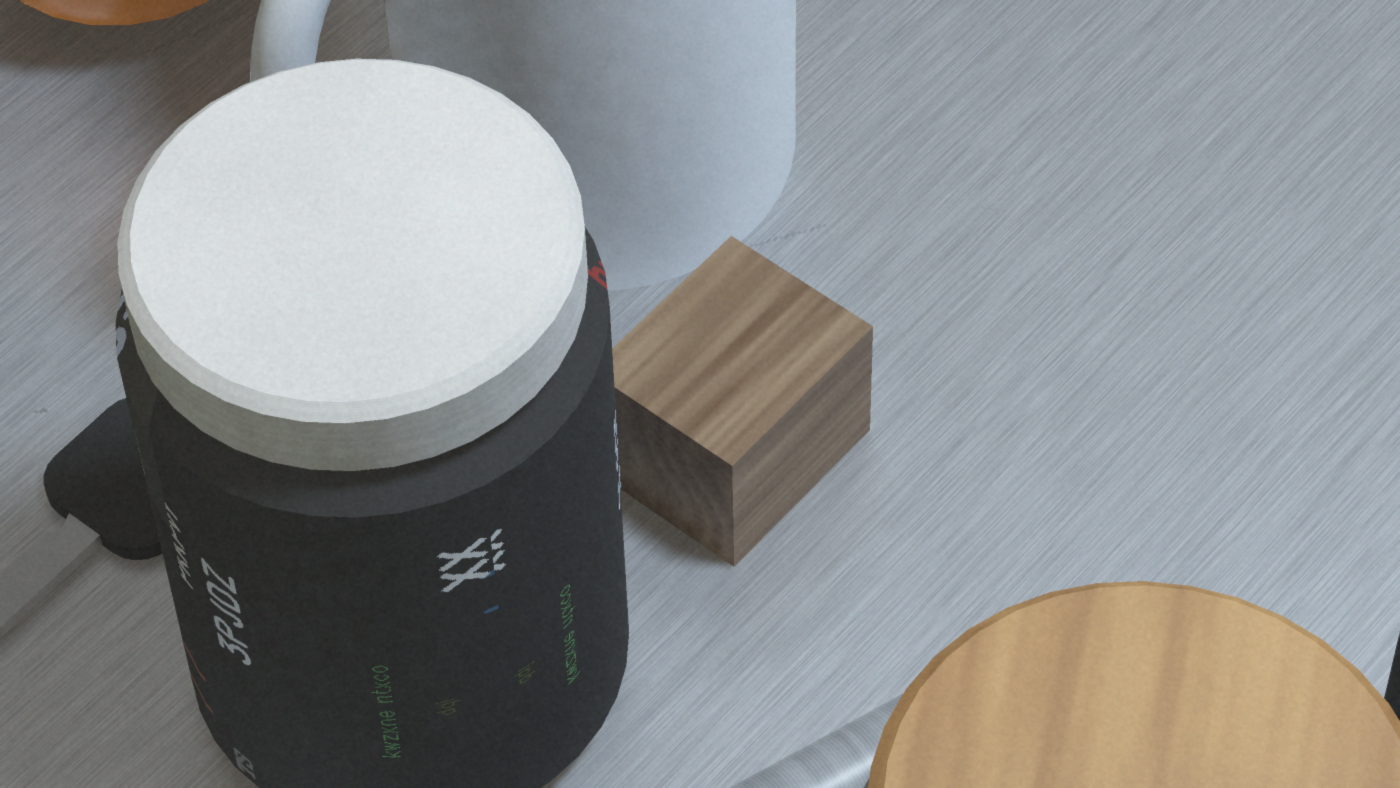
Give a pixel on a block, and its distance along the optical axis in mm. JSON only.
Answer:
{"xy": [738, 398], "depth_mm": 612}

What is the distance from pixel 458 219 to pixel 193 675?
10.5cm

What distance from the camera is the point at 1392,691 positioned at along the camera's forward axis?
538mm

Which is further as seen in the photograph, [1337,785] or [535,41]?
[535,41]

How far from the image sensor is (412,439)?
1.694ft

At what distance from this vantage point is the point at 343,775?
58.0 cm

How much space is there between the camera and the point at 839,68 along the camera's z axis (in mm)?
691

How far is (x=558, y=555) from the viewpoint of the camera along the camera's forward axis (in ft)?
1.816

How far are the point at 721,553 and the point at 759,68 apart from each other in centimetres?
8.1

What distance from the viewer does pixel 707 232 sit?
25.91 inches

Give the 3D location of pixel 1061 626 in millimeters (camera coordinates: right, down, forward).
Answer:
(44, 28, 467)

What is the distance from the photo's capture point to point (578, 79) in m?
0.617

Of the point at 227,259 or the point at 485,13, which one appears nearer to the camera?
the point at 227,259

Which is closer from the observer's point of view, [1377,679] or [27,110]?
[1377,679]

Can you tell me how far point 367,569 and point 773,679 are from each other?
101mm

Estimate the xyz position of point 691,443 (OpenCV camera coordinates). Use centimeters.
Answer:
(-0.1, 0.8, 60.9)

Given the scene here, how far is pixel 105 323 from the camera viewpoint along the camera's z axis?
2.163 feet

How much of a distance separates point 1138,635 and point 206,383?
0.132 meters
